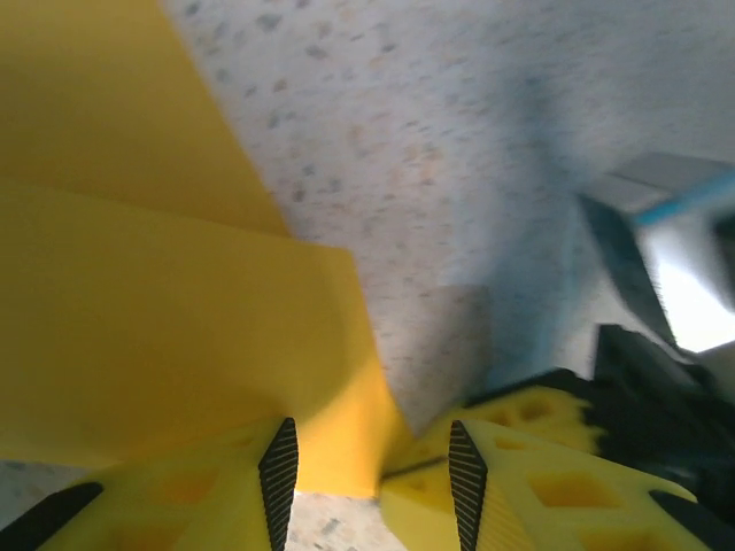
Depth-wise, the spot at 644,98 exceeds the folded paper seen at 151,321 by 123 mm.
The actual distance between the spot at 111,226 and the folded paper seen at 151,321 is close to 19 mm.
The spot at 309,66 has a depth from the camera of 96 mm.
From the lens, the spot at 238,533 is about 58 mm away.
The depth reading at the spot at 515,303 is 170 mm.
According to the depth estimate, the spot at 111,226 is 78 mm from the camera.
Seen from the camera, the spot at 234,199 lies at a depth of 91 mm.
